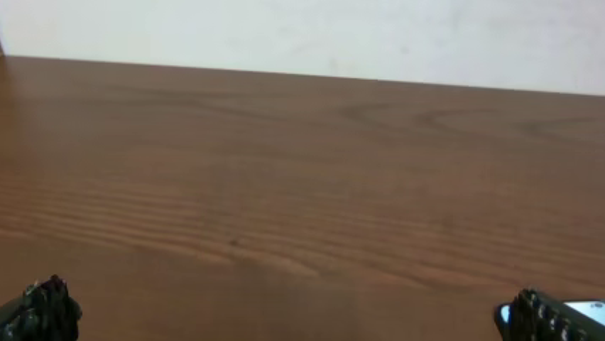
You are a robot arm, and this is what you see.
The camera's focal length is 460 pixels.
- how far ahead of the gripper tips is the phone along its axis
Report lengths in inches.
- 5.7 inches.
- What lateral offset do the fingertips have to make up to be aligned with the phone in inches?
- Right: 7.7 inches.
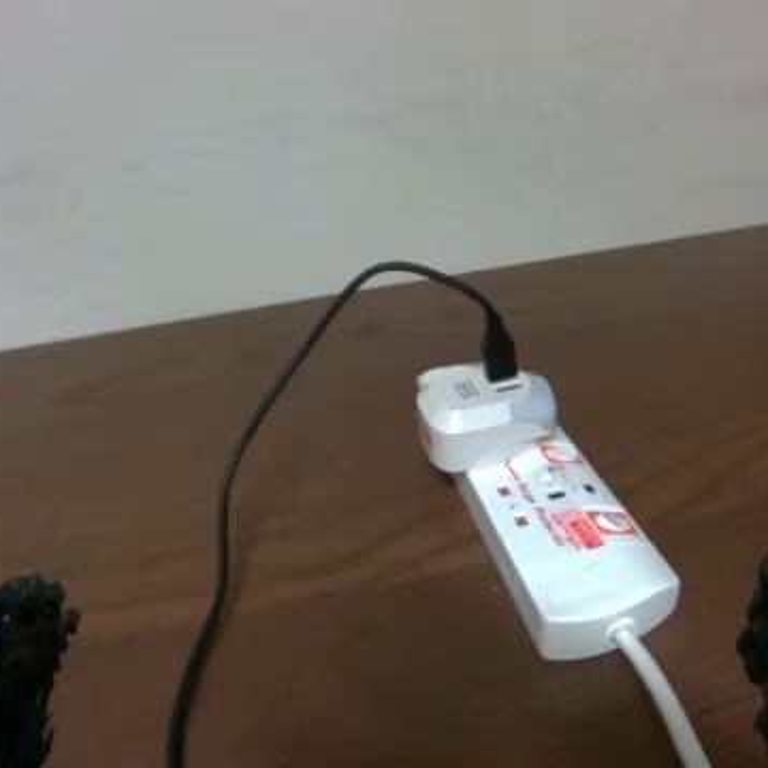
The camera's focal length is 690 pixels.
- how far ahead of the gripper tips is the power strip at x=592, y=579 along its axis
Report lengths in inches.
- 6.0 inches.
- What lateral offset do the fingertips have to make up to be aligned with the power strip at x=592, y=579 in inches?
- Right: 3.2 inches.
